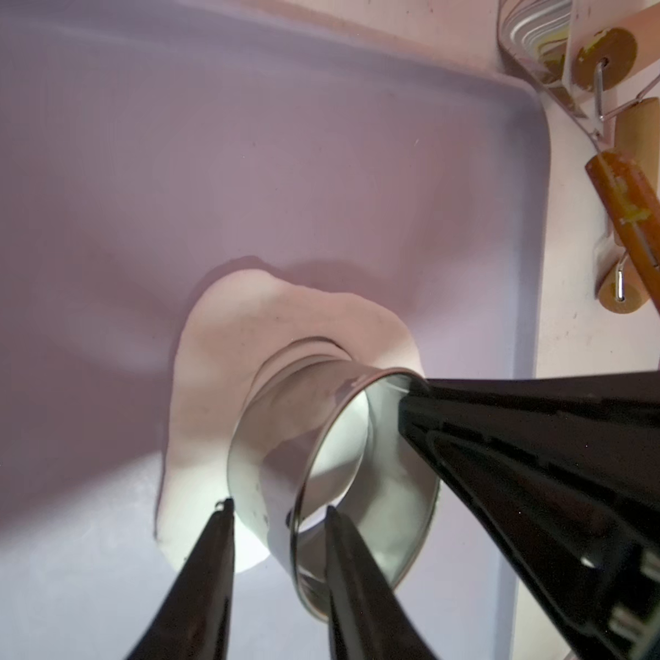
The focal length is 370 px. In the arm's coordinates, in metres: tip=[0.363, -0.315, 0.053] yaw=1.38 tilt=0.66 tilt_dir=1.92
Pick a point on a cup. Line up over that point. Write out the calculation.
Cup: at (262, 446)
Spot straight below the gripper: (227, 480)
Gap right in the image ≈ 0.009 m
Gap up in the image ≈ 0.012 m
Image right, in the arm's axes = (cos(yaw), sin(yaw)) = (cos(1.38), sin(1.38)) = (0.190, 0.982)
Image up, in the arm's axes = (-sin(yaw), cos(yaw)) = (-0.982, 0.190)
Move = gap right × image right + gap up × image up = 0.009 × (0.190, 0.982) + 0.012 × (-0.982, 0.190) = (-0.010, 0.011) m
New position = tip + move = (0.363, -0.315) + (-0.010, 0.011) = (0.353, -0.304) m
Length of the move = √((-0.010)² + 0.011²) = 0.015 m
Lined up to begin with (within 0.02 m)? 0.015 < 0.02, so yes
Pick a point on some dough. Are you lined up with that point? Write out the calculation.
Dough: at (262, 326)
Spot straight below the gripper: (227, 480)
Gap right in the image ≈ 0.017 m
Gap up in the image ≈ 0.045 m
Image right, in the arm's axes = (cos(yaw), sin(yaw)) = (cos(1.38), sin(1.38)) = (0.190, 0.982)
Image up, in the arm's axes = (-sin(yaw), cos(yaw)) = (-0.982, 0.190)
Move = gap right × image right + gap up × image up = 0.017 × (0.190, 0.982) + 0.045 × (-0.982, 0.190) = (-0.041, 0.025) m
New position = tip + move = (0.363, -0.315) + (-0.041, 0.025) = (0.322, -0.290) m
Length of the move = √((-0.041)² + 0.025²) = 0.048 m
Lined up (within 0.02 m)? 0.048 ≥ 0.02, so no
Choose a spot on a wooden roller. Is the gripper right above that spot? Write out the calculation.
Wooden roller: at (604, 51)
Spot straight below the gripper: (227, 480)
Gap right in the image ≈ 0.228 m
Gap up in the image ≈ 0.173 m
Image right, in the arm's axes = (cos(yaw), sin(yaw)) = (cos(1.38), sin(1.38)) = (0.190, 0.982)
Image up, in the arm's axes = (-sin(yaw), cos(yaw)) = (-0.982, 0.190)
Move = gap right × image right + gap up × image up = 0.228 × (0.190, 0.982) + 0.173 × (-0.982, 0.190) = (-0.127, 0.257) m
New position = tip + move = (0.363, -0.315) + (-0.127, 0.257) = (0.236, -0.058) m
Length of the move = √((-0.127)² + 0.257²) = 0.287 m
Lined up (within 0.02 m)? 0.287 ≥ 0.02, so no
